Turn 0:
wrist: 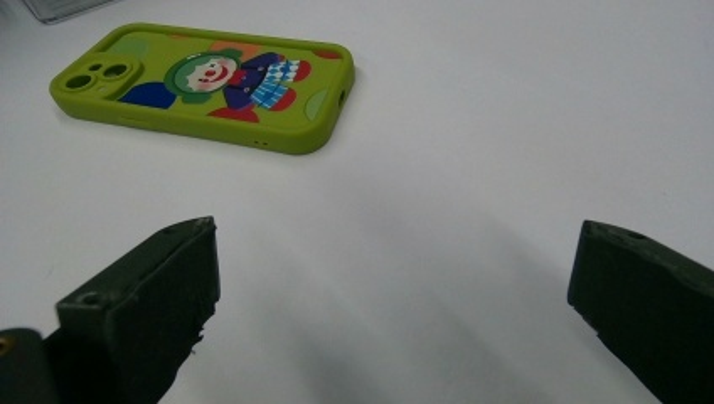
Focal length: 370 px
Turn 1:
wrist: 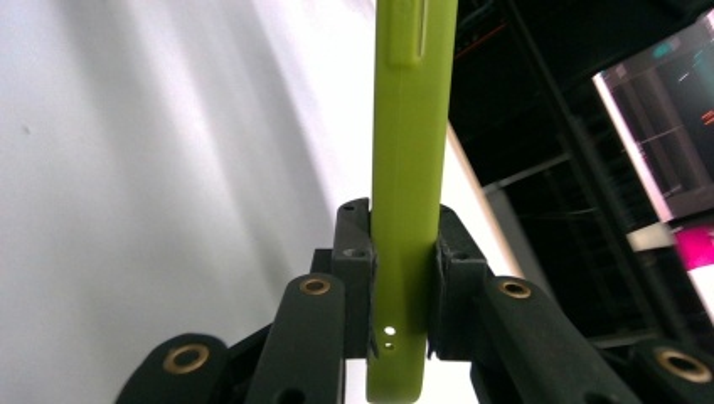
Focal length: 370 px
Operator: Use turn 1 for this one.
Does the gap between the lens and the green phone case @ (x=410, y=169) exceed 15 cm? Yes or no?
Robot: No.
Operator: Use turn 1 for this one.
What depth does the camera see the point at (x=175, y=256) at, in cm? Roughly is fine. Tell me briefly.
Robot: About 13 cm from the camera.
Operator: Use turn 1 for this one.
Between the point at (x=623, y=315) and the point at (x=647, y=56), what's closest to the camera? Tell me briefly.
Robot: Going with the point at (x=647, y=56).
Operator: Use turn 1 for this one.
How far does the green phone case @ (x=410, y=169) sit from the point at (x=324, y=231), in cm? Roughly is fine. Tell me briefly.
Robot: Around 13 cm.
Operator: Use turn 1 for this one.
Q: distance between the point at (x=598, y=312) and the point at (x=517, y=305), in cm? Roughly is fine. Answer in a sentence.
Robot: They're about 158 cm apart.
